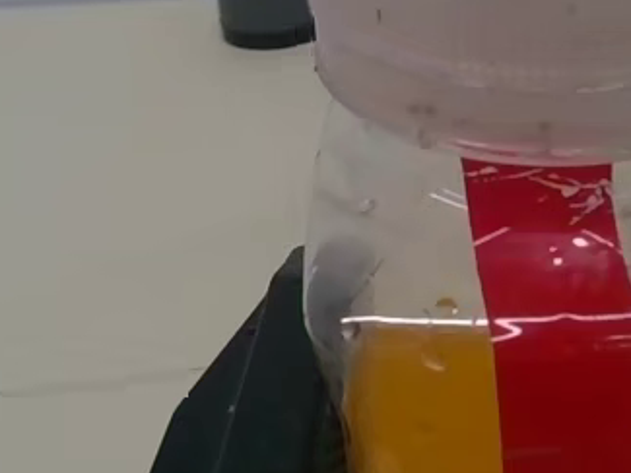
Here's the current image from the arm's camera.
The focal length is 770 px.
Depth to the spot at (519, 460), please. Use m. Maybe 0.060 m.
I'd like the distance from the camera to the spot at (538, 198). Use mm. It's 61 mm away.
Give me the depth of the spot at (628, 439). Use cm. The spot at (628, 439) sits about 5.8 cm away.
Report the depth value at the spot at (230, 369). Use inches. The camera is 2.8 in from the spot at (230, 369).
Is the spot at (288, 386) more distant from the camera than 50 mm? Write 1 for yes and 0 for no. 1
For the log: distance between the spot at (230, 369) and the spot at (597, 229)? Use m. The distance is about 0.035 m.
